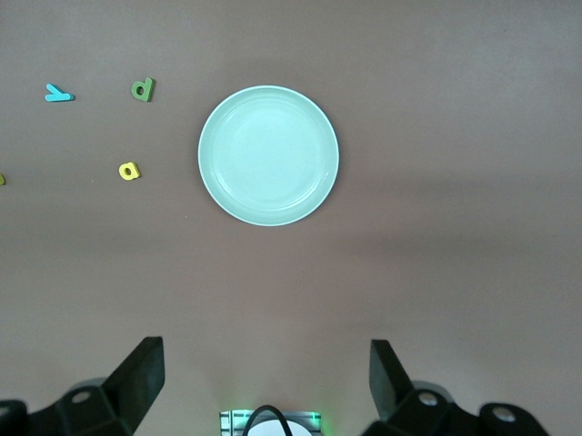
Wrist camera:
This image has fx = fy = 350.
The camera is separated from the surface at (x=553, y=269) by 58.6 cm.
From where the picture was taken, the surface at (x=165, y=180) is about 53.1 cm away.
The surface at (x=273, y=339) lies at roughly 62.7 cm from the camera.
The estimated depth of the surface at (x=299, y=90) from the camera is 49.1 cm.
